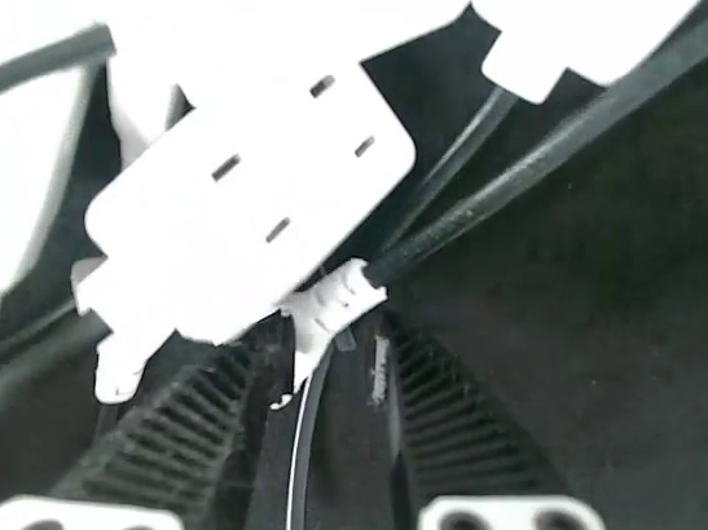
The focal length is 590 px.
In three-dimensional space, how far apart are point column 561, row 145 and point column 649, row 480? around 0.103m
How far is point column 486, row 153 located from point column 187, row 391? around 0.072m
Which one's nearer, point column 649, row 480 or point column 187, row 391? point column 187, row 391
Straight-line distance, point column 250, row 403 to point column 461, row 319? around 0.054m
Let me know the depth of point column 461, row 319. around 0.137m
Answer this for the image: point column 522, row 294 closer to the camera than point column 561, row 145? no
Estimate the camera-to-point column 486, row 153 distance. around 0.117m
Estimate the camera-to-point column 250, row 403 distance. around 0.106m
